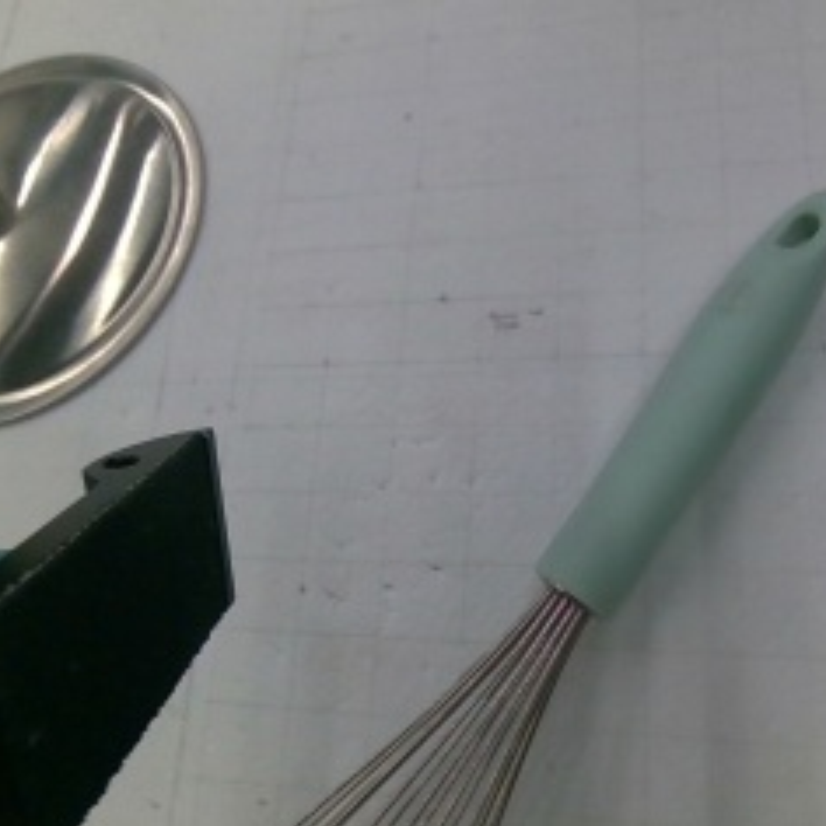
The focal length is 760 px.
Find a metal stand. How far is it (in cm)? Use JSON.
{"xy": [26, 222], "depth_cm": 25.9}
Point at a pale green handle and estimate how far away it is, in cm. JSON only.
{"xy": [747, 323], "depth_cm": 18.6}
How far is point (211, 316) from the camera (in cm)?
24.3
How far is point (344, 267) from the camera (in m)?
0.239
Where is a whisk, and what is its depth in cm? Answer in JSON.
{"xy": [435, 785], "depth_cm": 19.0}
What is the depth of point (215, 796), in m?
0.199
